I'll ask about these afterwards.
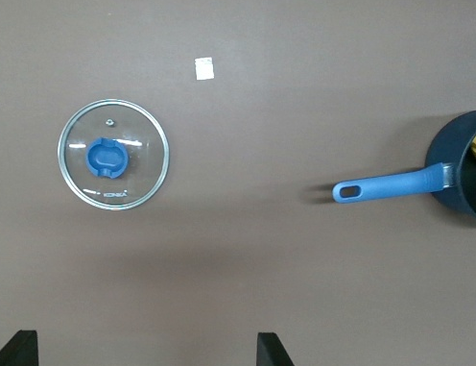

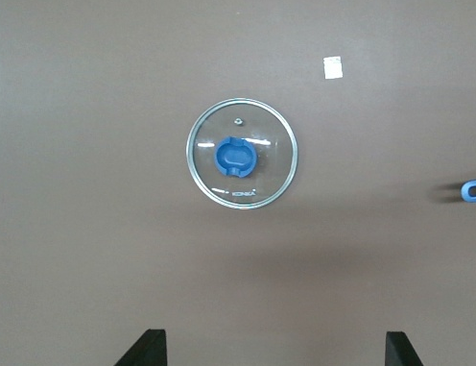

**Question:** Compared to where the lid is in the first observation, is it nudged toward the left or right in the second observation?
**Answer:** right

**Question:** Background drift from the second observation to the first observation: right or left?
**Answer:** left

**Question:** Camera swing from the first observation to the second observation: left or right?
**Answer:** left

